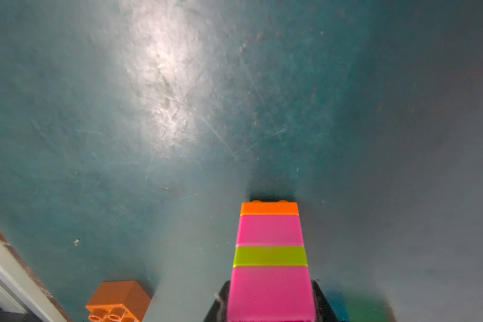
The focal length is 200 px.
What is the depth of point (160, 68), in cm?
8.7
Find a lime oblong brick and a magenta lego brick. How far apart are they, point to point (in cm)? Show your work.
Lime oblong brick: at (249, 256), depth ≈ 8.8 cm
Magenta lego brick: at (263, 231), depth ≈ 9.9 cm
Difference in the image plane ≈ 0.9 cm
Depth difference = 9.9 − 8.8 = 1.1 cm
Distance = √(difference in the image plane² + depth difference²) = √(0.9² + 1.1²) = 1.4 cm
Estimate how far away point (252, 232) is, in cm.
9.9
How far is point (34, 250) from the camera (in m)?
0.157
